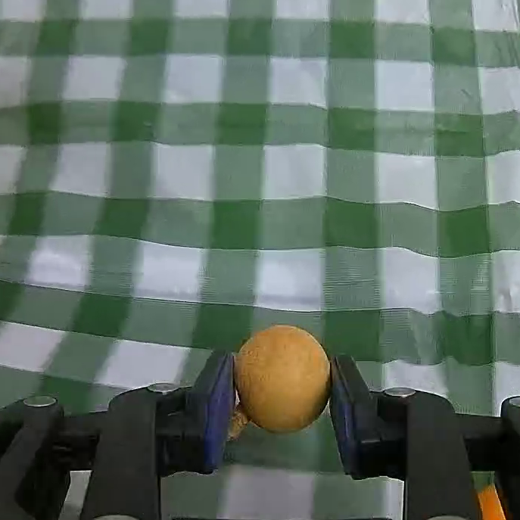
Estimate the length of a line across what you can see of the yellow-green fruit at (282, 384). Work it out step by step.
Actual size ≈ 2.6 cm
Edge pixels: (282, 325), (282, 432)
Size in pixels = 432 − 325 = 107 px
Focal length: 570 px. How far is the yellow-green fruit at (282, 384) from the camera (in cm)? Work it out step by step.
Depth = focal length × actual size / size in pixels = 570 × 2.6 / 107 = 13.9 cm
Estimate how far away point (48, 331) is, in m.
0.254
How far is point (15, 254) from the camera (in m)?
0.289
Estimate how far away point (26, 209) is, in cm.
30.4
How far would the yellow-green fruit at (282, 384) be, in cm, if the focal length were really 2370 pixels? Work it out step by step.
Depth = focal length × actual size / size in pixels = 2370 × 2.6 / 107 = 57.6 cm
